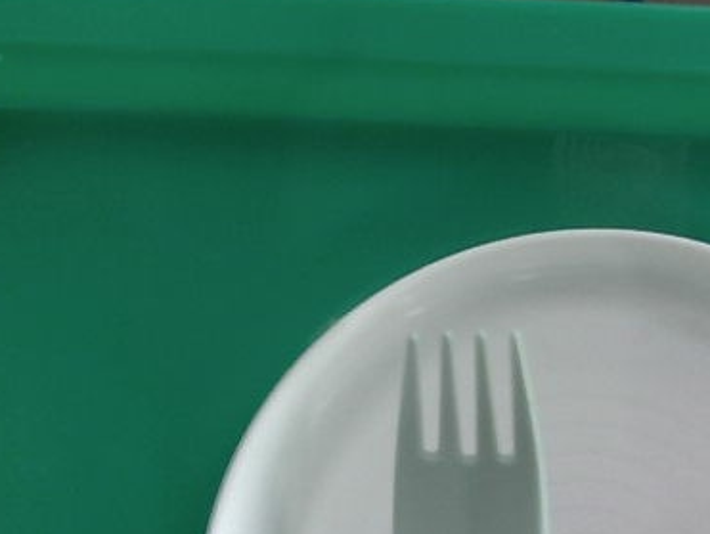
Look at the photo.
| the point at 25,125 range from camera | 21.9 centimeters |
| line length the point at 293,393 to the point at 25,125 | 9.2 centimeters |
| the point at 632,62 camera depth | 18.2 centimeters |
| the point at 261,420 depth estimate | 20.0 centimeters |
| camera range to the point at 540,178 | 21.7 centimeters |
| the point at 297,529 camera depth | 21.6 centimeters |
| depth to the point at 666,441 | 21.6 centimeters |
